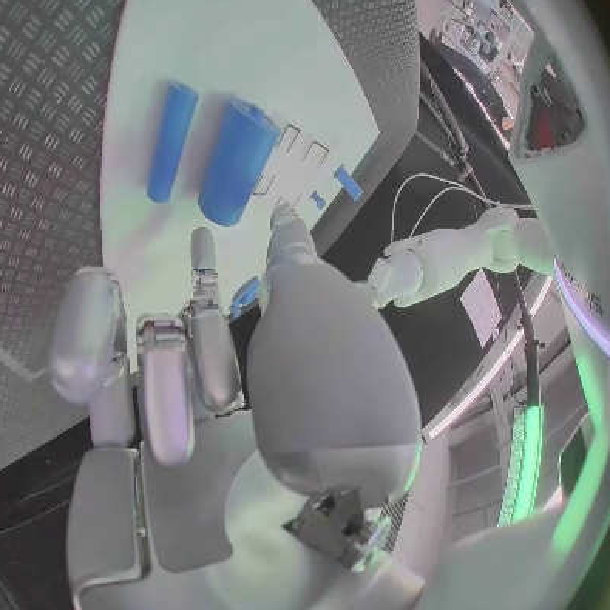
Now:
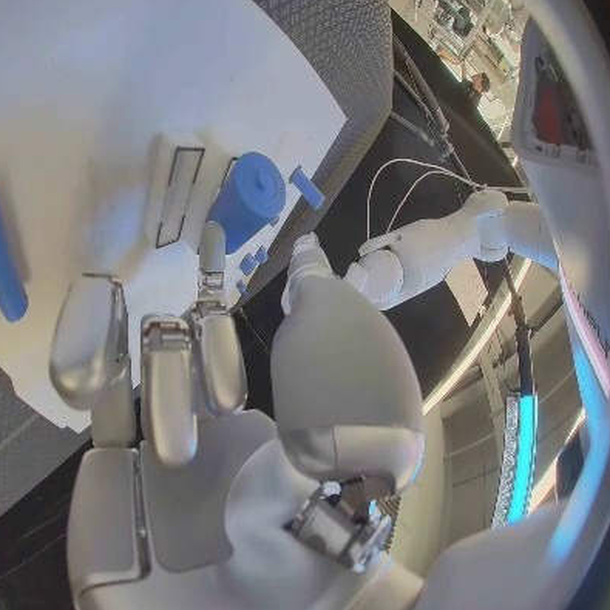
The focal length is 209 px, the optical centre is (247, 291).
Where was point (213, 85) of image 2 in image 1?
[307, 89]
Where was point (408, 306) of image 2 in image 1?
[424, 319]
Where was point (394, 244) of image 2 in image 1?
[415, 247]
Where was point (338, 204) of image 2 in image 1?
[363, 212]
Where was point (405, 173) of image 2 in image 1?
[427, 189]
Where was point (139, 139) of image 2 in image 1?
[264, 110]
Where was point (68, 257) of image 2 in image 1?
[197, 176]
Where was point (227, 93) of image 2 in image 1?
[313, 96]
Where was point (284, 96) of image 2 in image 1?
[342, 106]
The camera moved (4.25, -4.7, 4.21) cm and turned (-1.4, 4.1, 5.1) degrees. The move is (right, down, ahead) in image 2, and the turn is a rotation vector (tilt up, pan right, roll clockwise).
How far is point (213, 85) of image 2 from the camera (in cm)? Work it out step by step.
Same point in image 1: (307, 89)
Lens distortion: too large to triangulate
Estimated depth ~ 8.6 cm
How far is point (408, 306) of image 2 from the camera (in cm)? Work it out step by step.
Same point in image 1: (424, 319)
Lens distortion: too large to triangulate
Estimated depth ~ 86.0 cm
